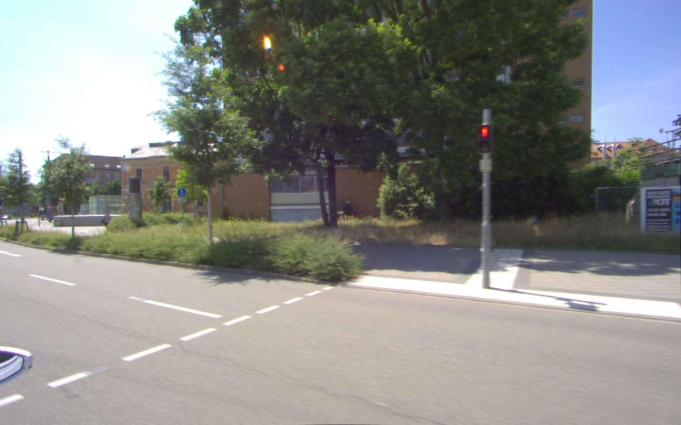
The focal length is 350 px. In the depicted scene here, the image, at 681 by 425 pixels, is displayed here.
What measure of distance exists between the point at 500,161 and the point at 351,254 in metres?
8.52

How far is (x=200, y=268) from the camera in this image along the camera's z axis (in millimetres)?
10474

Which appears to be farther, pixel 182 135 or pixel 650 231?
pixel 650 231

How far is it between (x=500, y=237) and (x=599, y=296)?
284 inches

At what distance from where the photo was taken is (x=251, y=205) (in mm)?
32470

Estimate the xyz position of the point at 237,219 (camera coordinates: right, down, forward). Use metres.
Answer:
(-7.88, 0.03, 26.49)

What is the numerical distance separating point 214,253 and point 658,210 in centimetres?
1506

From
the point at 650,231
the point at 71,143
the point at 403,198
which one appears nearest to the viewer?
the point at 650,231

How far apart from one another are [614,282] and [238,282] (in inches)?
321

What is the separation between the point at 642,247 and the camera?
34.4 feet

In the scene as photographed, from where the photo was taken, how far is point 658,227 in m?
12.2

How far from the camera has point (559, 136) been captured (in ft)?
49.8

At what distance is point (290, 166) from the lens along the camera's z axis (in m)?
19.0

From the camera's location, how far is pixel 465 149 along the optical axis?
517 inches

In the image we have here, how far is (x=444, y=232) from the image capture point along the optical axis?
15.1 metres

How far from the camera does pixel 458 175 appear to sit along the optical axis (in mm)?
14038

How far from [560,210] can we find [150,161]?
208ft

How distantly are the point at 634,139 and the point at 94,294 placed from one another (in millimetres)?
33529

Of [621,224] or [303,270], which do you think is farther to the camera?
[621,224]

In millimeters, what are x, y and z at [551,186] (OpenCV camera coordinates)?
(12914, -1916, 21318)

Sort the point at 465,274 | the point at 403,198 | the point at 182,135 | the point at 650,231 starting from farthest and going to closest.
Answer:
1. the point at 403,198
2. the point at 650,231
3. the point at 182,135
4. the point at 465,274

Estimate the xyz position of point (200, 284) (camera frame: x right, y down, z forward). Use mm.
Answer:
(-3230, 1457, 8013)

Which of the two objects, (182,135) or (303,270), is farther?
(182,135)
